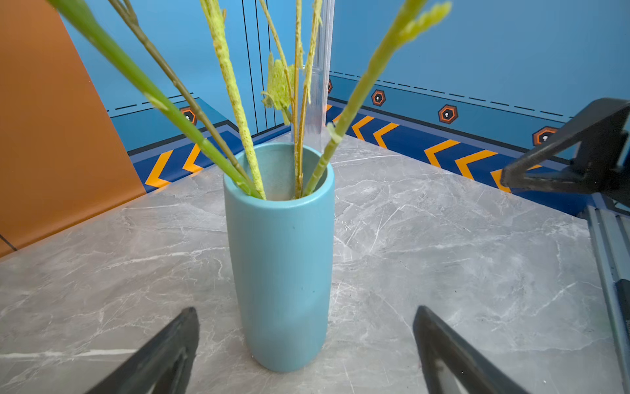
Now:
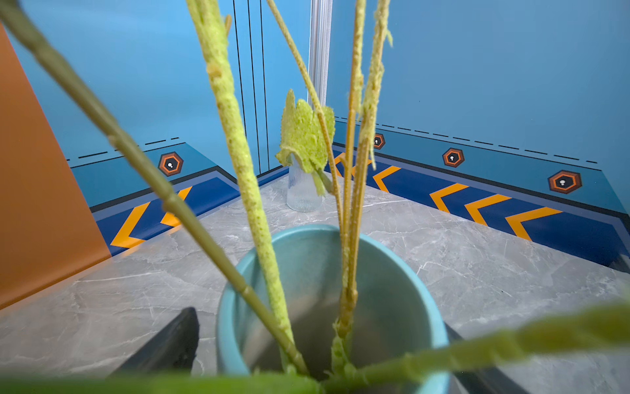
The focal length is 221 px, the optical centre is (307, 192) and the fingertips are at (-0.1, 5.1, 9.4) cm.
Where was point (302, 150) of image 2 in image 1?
[275, 95]
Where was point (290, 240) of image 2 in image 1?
[266, 149]
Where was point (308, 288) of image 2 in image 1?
[283, 187]
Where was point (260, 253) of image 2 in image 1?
[246, 152]
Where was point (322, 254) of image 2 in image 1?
[288, 162]
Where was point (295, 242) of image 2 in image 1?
[269, 152]
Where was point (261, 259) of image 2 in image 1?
[247, 155]
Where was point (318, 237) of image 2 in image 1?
[284, 149]
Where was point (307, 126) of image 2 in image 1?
[279, 79]
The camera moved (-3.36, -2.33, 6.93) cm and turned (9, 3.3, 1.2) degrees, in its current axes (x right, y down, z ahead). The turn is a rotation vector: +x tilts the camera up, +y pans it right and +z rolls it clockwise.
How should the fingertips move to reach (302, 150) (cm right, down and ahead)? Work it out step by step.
Match in image 1: (275, 95)
Lens distortion: small
With the camera's turn undone = (275, 95) rotated by (-9, -3.3, -1.2) degrees = (262, 134)
Shift in x = 262 - 302 = -40 px
Pixels from centre = 262 - 307 = -45 px
Depth = (focal length * move right - pixels from centre * move ahead) / shift = (221 * (-3.36) - (-45) * 6.93) / (-40) = (-742.56 - (-311.85)) / (-40) = -430.71 / (-40) = 10.8 cm
Right of the camera: about -0.2 cm
Down from the camera: about -1.9 cm
From the fingertips = (right, down, depth) - fingertips = (-0.2, -1.9, 10.8) - (-0.1, 5.1, 9.4) = (-0.1, -7.0, 1.4) cm
If I closed now, would that point be between the fingertips? no
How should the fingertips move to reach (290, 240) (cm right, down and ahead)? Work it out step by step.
Match in image 1: (266, 149)
Lens distortion: small, but non-square pixels can throw off triangulation
Estimated depth: about 9.8 cm
Right of the camera: about -0.7 cm
Down from the camera: about 1.9 cm
From the fingertips = (right, down, depth) - fingertips = (-0.7, 1.9, 9.8) - (-0.1, 5.1, 9.4) = (-0.6, -3.2, 0.4) cm
If I closed now, would that point be between the fingertips? no
